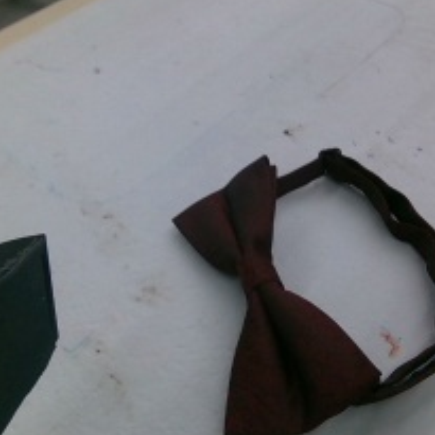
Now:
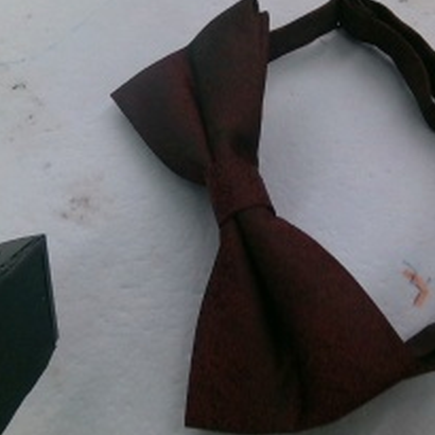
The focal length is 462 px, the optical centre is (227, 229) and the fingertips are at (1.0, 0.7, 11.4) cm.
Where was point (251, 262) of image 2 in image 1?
[268, 316]
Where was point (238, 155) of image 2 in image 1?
[258, 251]
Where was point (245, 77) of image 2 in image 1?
[262, 204]
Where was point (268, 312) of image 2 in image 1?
[280, 351]
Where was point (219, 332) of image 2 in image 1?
[247, 365]
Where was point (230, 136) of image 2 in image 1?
[252, 240]
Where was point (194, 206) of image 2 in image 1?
[229, 291]
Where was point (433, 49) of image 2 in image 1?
[388, 185]
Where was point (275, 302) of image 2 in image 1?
[285, 342]
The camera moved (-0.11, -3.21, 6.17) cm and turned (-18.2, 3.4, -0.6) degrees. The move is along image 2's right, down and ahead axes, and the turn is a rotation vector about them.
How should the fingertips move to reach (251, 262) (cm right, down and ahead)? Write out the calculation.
In image 1: (268, 316)
Lens distortion: small
Without the rotation = (268, 316) rotated by (18.2, -3.4, 0.6) degrees = (240, 168)
Disparity in y = 168 - 262 = -94 px
Pixels from centre = 168 - 229 = -61 px
Depth = (focal length * move down - pixels from centre * move ahead) / disparity = (462 * (-3.21) - (-61) * 6.17) / (-94) = (-1483.02 - (-376.37)) / (-94) = -1106.65 / (-94) = 11.8 cm
Right of the camera = (x - centre x) * depth / focal length = (251 - 227) * 11.8 / 462 = 0.6 cm
Down from the camera = (y - centre y) * depth / focal length = (262 - 229) * 11.8 / 462 = 0.8 cm
From the fingertips = (right, down, depth) - fingertips = (0.6, 0.8, 11.8) - (1.0, 0.7, 11.4) = (-0.4, 0.1, 0.4) cm
Between the fingers? yes
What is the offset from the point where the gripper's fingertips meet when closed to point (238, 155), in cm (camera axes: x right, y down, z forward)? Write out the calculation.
In image 1: (258, 251)
Lens distortion: small
Without the rotation = (258, 251) rotated by (18.2, -3.4, 0.6) degrees = (231, 101)
Disparity in y = 101 - 155 = -54 px
Pixels from centre = 101 - 229 = -128 px
Depth = (focal length * move down - pixels from centre * move ahead) / disparity = (462 * (-3.21) - (-128) * 6.17) / (-54) = (-1483.02 - (-789.76)) / (-54) = -693.26 / (-54) = 12.8 cm
Right of the camera = (x - centre x) * depth / focal length = (238 - 227) * 12.8 / 462 = 0.3 cm
Down from the camera = (y - centre y) * depth / focal length = (155 - 229) * 12.8 / 462 = -2.1 cm
From the fingertips = (right, down, depth) - fingertips = (0.3, -2.1, 12.8) - (1.0, 0.7, 11.4) = (-0.7, -2.8, 1.4) cm
Between the fingers? no
